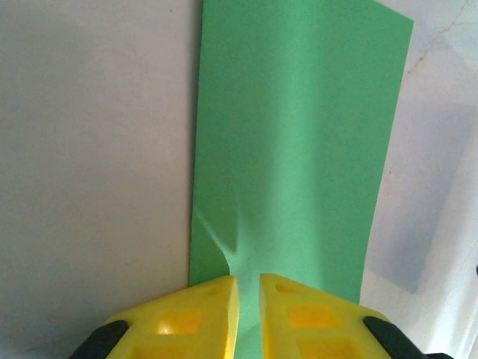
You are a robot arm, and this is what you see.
Tell me the sideways distance I'd have to cover to line up with the paper near (299,142).
1.7 cm right.
For the paper near (299,142), give the up-or-down offset from the gripper's boresight in the wrist image.
4.2 cm up.
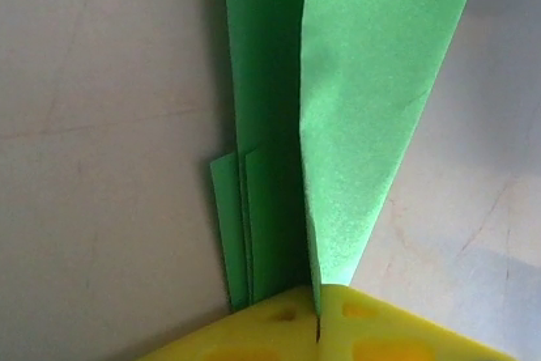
Tell me the sideways distance I'd have to cover to line up with the green paper near (388,4).
1.3 cm right.
For the green paper near (388,4), give the up-or-down offset from the gripper's boresight in the wrist image.
5.0 cm up.
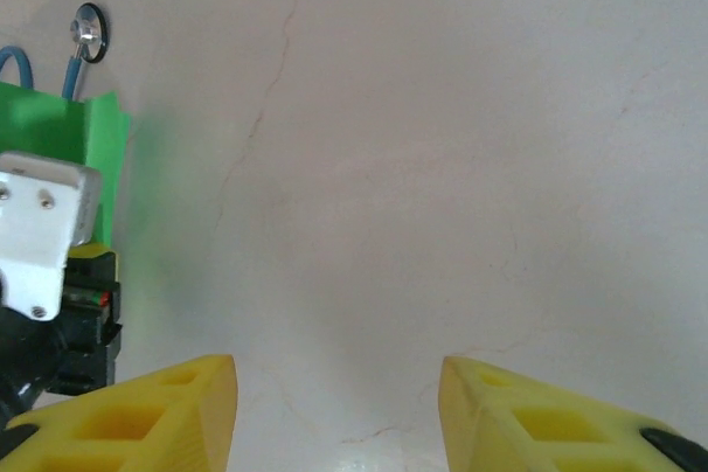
Tell me the sideways distance I'd have to cover to line up with the stethoscope near (85,32).
20.0 cm left.
For the stethoscope near (85,32), give the up-or-down offset from the gripper's boresight in the wrist image.
3.9 cm up.
